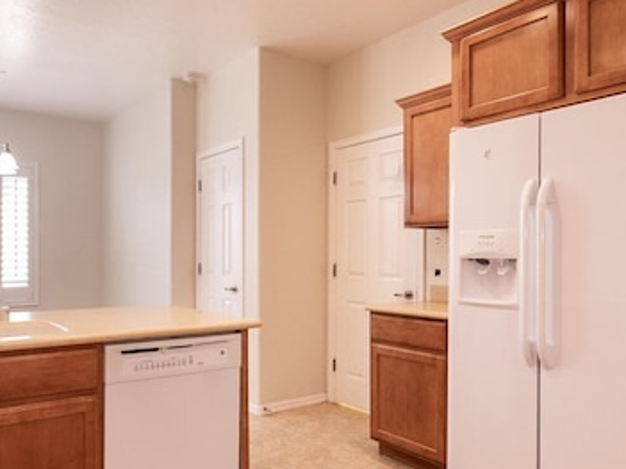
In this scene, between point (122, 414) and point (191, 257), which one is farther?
point (191, 257)

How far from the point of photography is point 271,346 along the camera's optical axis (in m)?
4.17

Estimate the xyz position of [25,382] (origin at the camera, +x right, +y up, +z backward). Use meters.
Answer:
(-0.99, -0.51, -1.70)

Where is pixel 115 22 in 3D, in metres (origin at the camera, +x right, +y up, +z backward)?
(-1.38, 1.48, -3.64)

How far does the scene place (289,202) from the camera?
436cm

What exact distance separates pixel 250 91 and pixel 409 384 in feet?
8.31

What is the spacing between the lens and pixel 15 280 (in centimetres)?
553

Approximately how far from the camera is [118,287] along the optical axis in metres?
5.80

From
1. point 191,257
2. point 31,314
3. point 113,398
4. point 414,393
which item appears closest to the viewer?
point 113,398

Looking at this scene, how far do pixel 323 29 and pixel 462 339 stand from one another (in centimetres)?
246

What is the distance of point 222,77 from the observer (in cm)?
468

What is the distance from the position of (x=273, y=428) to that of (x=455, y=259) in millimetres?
1903

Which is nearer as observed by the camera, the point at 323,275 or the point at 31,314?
the point at 31,314

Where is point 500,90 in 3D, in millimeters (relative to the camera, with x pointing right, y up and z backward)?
(826, 652, -2667)

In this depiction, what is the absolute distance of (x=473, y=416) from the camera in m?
2.54

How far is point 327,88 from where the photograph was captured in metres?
4.65

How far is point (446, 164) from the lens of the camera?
3.35 meters

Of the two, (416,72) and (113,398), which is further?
(416,72)

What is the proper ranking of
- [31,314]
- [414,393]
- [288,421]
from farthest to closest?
1. [288,421]
2. [414,393]
3. [31,314]

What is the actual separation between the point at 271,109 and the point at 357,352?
202cm

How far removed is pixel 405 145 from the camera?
359cm

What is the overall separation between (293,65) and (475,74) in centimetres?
201

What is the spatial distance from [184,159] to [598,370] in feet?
12.3
